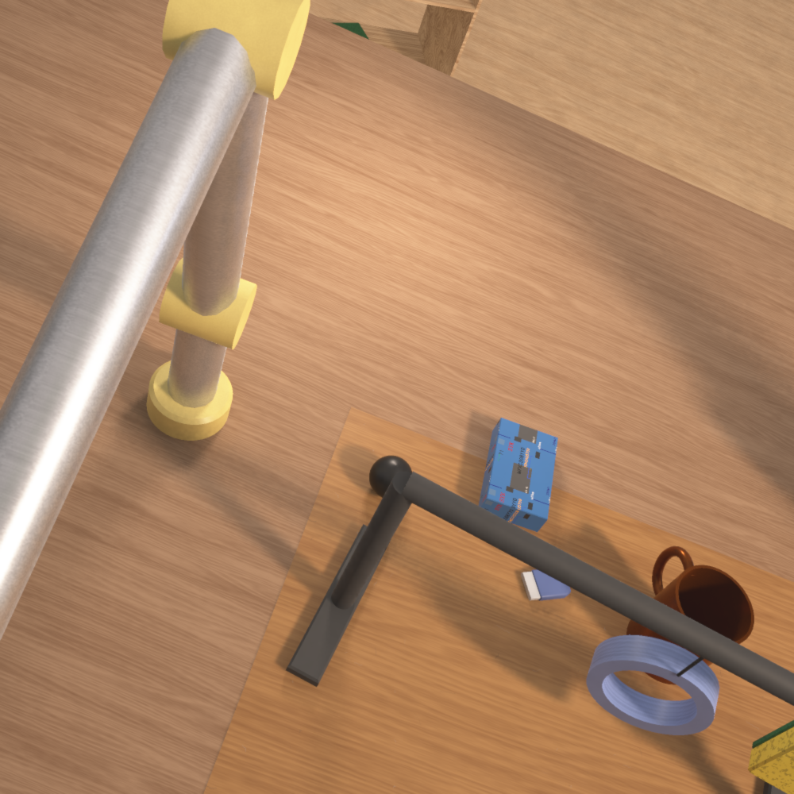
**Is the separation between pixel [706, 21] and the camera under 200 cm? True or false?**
False

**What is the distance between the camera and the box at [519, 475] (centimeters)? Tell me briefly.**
98.9 cm, roughly.

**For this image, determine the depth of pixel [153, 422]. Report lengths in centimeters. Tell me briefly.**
93.1 cm from the camera.

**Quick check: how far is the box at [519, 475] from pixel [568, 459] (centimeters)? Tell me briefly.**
Somewhere around 9.2 cm.

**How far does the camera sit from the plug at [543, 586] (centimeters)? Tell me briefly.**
Approximately 94.1 cm.

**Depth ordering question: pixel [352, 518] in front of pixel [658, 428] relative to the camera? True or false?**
True

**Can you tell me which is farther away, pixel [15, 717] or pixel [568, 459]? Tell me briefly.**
My answer is pixel [568, 459].

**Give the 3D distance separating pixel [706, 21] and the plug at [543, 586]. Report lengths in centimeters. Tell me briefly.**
Best guess: 297.1 cm.

